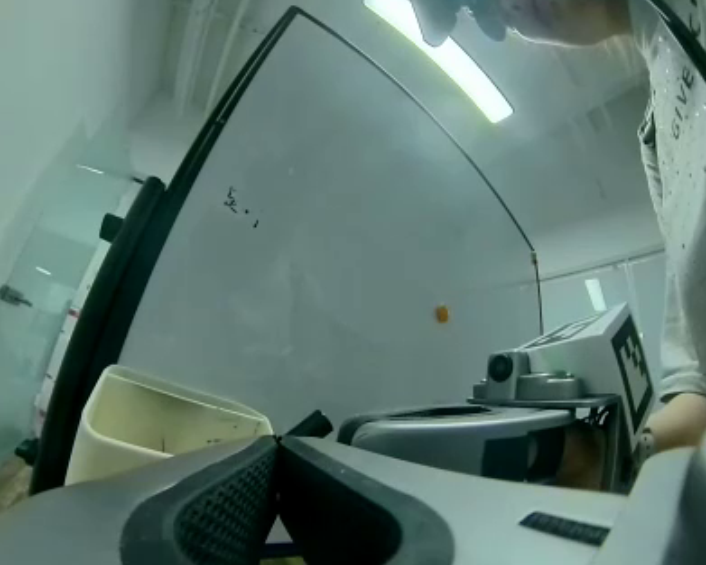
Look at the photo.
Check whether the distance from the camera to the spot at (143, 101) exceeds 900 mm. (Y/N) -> Y
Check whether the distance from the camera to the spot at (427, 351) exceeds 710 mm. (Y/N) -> N
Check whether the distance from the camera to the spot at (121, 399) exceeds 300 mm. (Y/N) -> N
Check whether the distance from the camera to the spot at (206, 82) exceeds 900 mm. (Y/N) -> Y
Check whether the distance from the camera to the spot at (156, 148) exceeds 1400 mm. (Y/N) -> Y
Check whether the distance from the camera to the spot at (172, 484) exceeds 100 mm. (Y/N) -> N
